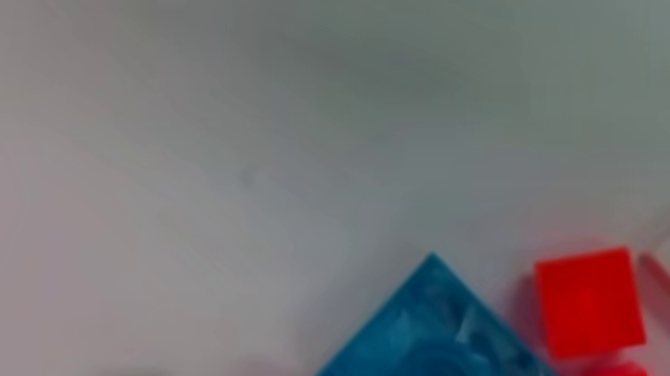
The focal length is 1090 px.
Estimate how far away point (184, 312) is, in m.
0.186
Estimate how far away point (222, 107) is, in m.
0.191
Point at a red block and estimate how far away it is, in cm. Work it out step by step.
Position in the image: (588, 295)
Opposite edges: (581, 256), (598, 352)
Apparent span = sqrt((598 - 581)^2 + (352 - 256)^2) = 97 px
Physical span: about 1.5 cm
Depth = focal length * physical span / apparent span = 1090 * 1.5 / 97 = 16.9 cm
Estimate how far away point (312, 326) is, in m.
0.186
